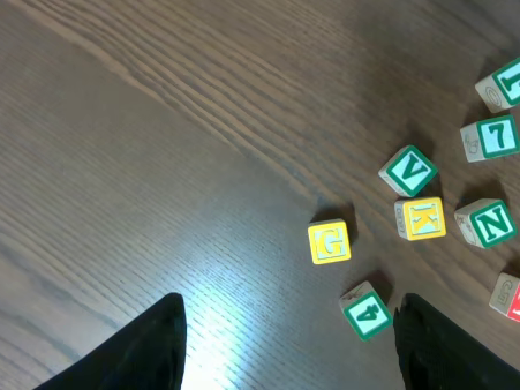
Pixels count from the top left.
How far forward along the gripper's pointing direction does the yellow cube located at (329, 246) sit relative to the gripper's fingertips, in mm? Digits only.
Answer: 171
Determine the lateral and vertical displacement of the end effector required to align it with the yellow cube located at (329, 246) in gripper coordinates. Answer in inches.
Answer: 1.3 right; 4.0 down
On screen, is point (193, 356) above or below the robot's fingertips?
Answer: below
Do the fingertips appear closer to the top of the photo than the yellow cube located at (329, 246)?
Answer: no
